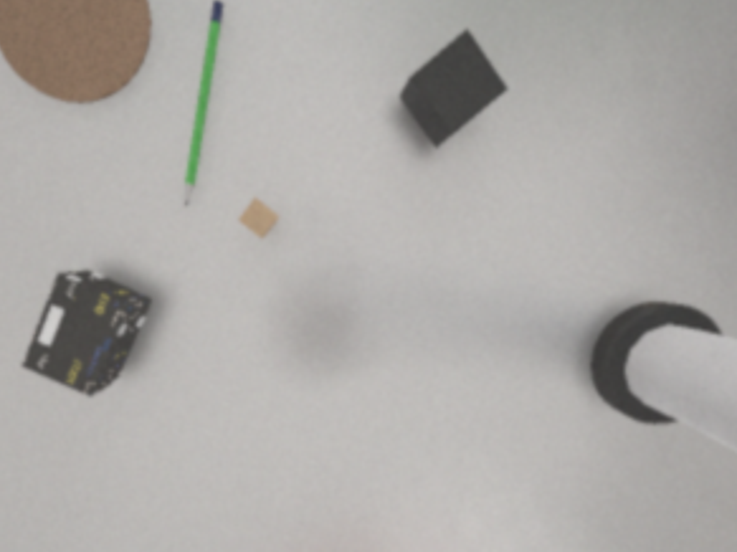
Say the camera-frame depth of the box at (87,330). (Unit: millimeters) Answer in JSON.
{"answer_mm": 308}
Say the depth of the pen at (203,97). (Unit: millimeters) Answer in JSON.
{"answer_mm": 350}
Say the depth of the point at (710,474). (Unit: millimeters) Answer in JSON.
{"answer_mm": 411}
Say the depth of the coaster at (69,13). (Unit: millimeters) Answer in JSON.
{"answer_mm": 342}
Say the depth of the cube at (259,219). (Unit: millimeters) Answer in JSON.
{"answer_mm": 345}
